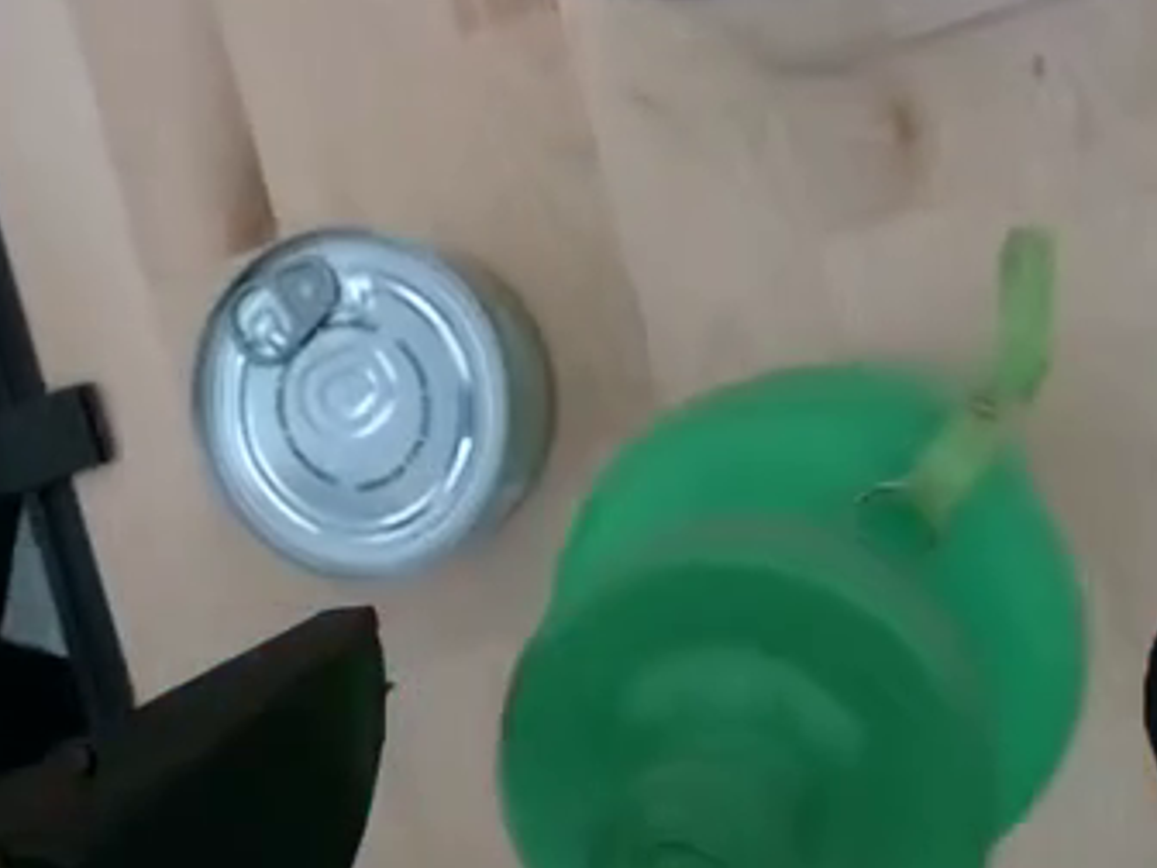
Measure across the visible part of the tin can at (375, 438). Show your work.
Real size ≈ 8.0 cm
Opposite edges: (375, 232), (375, 576)
Size in the image = 576 − 232 = 344 px
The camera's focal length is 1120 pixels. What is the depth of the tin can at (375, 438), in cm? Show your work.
Distance from the camera = focal length × real size / size in the image = 1120 × 8.0 / 344 = 26.0 cm
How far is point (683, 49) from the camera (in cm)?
26.6
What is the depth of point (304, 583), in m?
0.311
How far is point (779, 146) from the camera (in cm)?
26.3
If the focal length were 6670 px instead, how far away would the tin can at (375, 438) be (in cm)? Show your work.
Distance from the camera = focal length × real size / size in the image = 6670 × 8.0 / 344 = 155.1 cm
